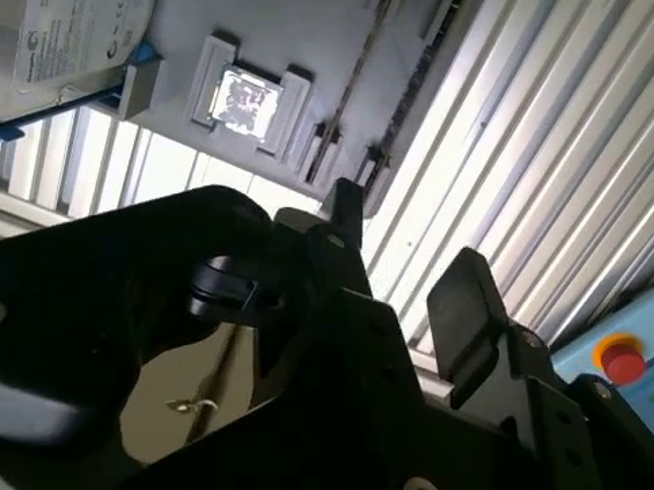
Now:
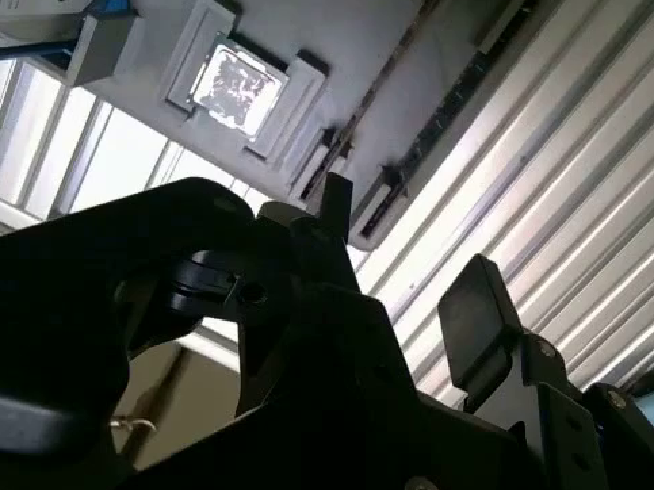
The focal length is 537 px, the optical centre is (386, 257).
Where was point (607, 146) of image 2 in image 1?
[548, 103]
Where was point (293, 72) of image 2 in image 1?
[285, 83]
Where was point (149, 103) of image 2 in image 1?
[179, 125]
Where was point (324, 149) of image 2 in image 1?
[318, 139]
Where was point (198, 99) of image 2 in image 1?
[216, 115]
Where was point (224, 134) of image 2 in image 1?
[239, 140]
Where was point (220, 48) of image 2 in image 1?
[227, 73]
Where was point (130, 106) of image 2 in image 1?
[165, 129]
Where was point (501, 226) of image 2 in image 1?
[475, 181]
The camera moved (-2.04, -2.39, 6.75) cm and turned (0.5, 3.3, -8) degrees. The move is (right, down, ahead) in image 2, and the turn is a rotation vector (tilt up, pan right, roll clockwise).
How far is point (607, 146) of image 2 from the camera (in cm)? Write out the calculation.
Same point in image 1: (548, 103)
Lens distortion: small
With the camera's turn undone = (548, 103) rotated by (-0.5, -3.3, 8) degrees = (534, 132)
Shift in x = 534 − 607 = -73 px
Pixels from centre = 534 − 386 = 148 px
Depth = (focal length × move right − pixels from centre × move ahead) ÷ shift = (537 × (-2.04) − 148 × 6.75) ÷ (-73) = (-1095.48 − 999) ÷ (-73) = -2094.48 ÷ (-73) = 28.7 cm
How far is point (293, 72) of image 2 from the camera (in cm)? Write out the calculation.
Same point in image 1: (285, 83)
Lens distortion: small
With the camera's turn undone = (285, 83) rotated by (-0.5, -3.3, 8) degrees = (278, 72)
Shift in x = 278 − 293 = -15 px
Pixels from centre = 278 − 386 = -108 px
Depth = (focal length × move right − pixels from centre × move ahead) ÷ shift = (537 × (-2.04) − (-108) × 6.75) ÷ (-15) = (-1095.48 − (-729)) ÷ (-15) = -366.48 ÷ (-15) = 24.4 cm
